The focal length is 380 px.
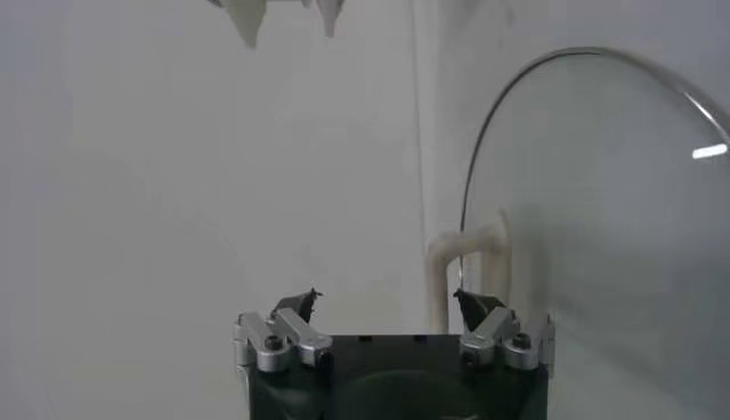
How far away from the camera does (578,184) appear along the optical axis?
0.645 feet

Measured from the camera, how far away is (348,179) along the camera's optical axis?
1.841ft

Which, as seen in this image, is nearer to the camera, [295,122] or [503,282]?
[503,282]

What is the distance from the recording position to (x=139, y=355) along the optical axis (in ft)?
1.732

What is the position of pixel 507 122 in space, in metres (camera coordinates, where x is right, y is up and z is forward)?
(0.103, 0.065, 0.274)

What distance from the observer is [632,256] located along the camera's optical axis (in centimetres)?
16.3

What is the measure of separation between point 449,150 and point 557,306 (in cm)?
23.1

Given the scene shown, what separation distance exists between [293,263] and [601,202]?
1.445 ft

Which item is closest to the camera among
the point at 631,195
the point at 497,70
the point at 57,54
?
the point at 631,195

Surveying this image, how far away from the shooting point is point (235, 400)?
1.771 ft

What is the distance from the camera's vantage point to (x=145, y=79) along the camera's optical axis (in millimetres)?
523

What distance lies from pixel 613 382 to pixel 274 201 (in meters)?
0.459

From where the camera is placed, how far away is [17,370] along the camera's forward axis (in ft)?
1.679

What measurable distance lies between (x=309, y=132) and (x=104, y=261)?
0.342 m

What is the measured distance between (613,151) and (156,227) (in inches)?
21.57

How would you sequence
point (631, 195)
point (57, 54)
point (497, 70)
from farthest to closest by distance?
point (57, 54) → point (497, 70) → point (631, 195)

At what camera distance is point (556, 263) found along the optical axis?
0.717 ft

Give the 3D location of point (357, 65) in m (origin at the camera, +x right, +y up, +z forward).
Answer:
(-0.014, 0.217, 0.558)

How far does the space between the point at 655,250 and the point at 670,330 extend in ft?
0.103

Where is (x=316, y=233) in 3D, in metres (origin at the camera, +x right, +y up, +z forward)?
(-0.075, -0.032, 0.556)

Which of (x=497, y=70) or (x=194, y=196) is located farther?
(x=194, y=196)

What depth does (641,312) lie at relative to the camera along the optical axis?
16.0 cm

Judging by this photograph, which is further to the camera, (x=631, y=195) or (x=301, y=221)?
(x=301, y=221)
